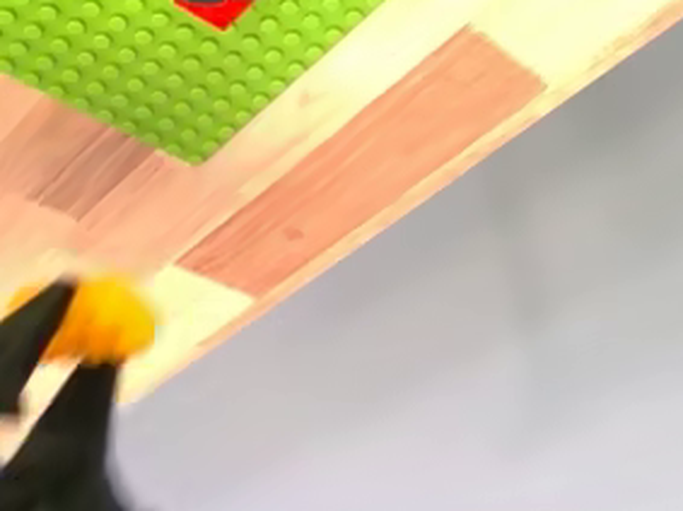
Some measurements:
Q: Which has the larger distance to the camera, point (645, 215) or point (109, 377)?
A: point (645, 215)
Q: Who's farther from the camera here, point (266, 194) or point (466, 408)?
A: point (466, 408)
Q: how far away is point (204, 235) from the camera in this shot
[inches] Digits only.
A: 25.7
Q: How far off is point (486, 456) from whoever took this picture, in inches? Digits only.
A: 47.7
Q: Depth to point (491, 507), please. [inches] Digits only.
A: 46.5
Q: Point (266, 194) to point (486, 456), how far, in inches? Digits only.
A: 27.3
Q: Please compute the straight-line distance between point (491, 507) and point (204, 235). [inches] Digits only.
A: 26.5
